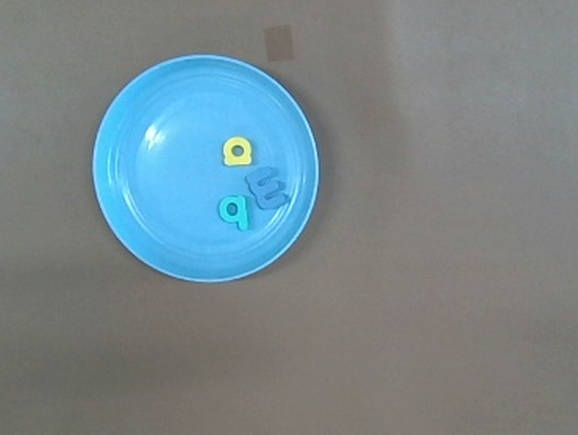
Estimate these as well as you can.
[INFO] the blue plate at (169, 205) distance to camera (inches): 21.9
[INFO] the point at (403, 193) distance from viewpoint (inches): 21.8
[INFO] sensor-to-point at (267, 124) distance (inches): 21.4
